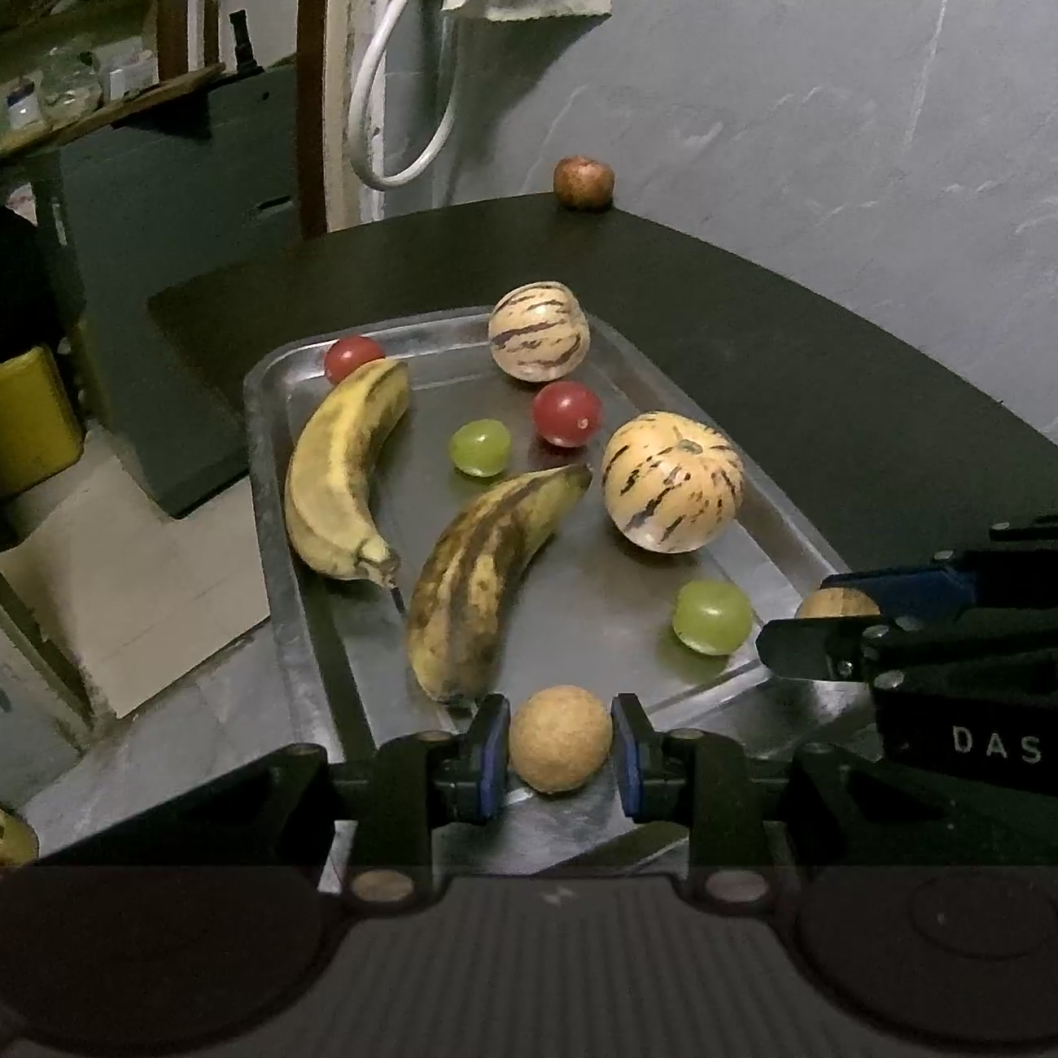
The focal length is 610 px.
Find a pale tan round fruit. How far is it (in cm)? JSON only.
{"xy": [560, 749], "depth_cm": 13.8}
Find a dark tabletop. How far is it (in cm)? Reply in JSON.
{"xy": [839, 391], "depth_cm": 35.5}
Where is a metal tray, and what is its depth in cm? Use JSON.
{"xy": [277, 522], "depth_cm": 20.0}
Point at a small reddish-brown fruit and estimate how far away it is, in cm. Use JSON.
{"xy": [584, 181], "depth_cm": 52.4}
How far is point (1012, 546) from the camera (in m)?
0.140
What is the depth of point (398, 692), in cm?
18.1
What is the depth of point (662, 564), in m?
0.234
